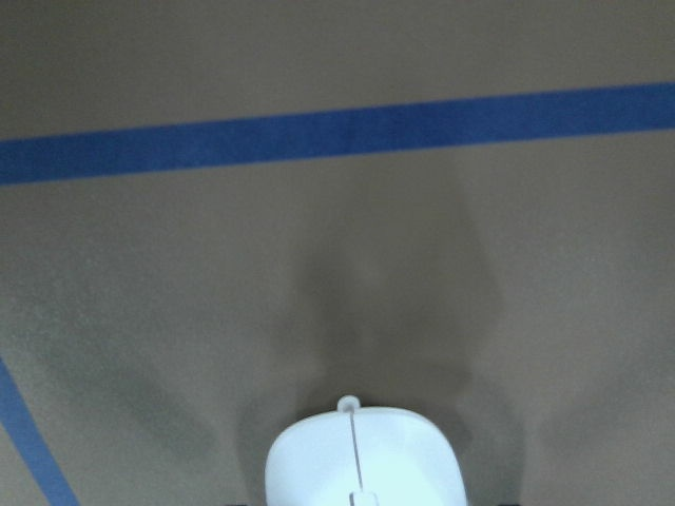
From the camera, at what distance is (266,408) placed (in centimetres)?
14.5

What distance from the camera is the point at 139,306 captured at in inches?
5.01

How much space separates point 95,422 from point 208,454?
1.39 inches

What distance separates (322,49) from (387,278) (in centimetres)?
5.6

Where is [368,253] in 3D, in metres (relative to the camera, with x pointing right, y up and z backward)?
(0.008, 0.000, -0.121)

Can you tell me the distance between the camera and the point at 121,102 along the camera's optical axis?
102 millimetres

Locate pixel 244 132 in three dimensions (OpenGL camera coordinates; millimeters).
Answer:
(-20, 26, -105)

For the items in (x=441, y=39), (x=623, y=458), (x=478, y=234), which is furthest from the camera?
(x=623, y=458)

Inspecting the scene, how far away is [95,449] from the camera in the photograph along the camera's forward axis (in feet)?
0.503

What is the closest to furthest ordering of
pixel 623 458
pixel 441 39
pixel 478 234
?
pixel 441 39
pixel 478 234
pixel 623 458

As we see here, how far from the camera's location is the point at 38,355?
13.5 cm

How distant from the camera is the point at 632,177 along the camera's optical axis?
112mm

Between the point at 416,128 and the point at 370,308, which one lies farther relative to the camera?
the point at 370,308

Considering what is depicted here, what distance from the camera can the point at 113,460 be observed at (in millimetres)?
156

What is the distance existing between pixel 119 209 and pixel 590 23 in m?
0.108

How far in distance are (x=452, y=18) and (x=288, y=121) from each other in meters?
0.038

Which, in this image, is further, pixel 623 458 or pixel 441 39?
pixel 623 458

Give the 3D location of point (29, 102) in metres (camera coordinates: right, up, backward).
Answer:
(-0.064, 0.032, -0.102)

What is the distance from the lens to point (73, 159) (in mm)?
108

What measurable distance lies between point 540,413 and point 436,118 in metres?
0.097

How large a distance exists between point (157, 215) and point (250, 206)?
22 millimetres

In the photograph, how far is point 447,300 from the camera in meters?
0.128
